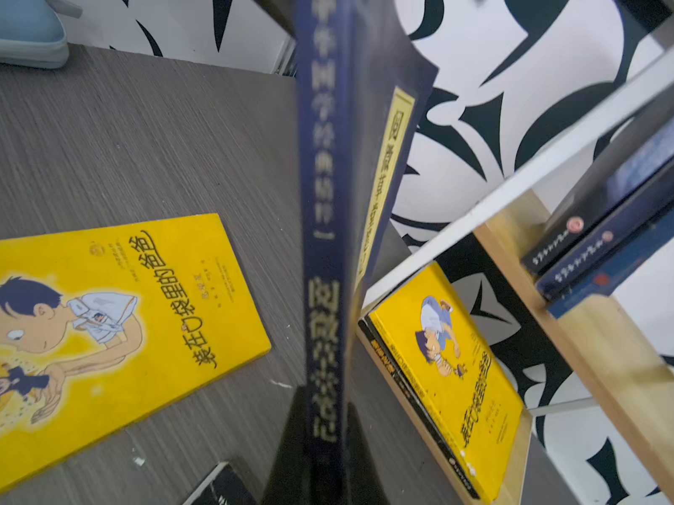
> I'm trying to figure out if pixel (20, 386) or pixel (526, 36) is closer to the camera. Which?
Should be pixel (20, 386).
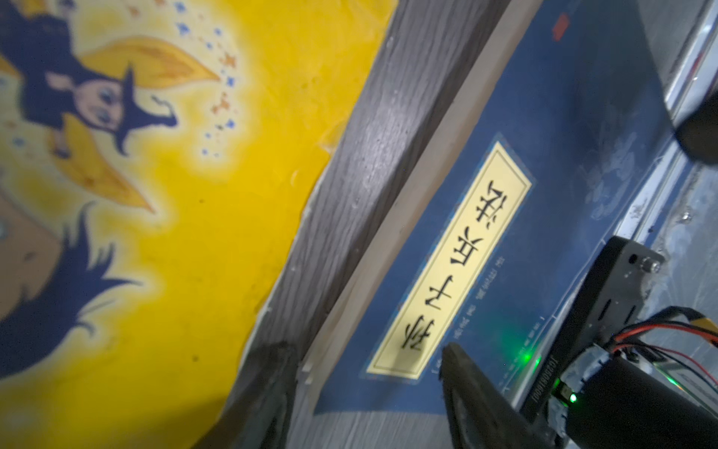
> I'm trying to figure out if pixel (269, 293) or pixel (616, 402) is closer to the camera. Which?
Should be pixel (269, 293).
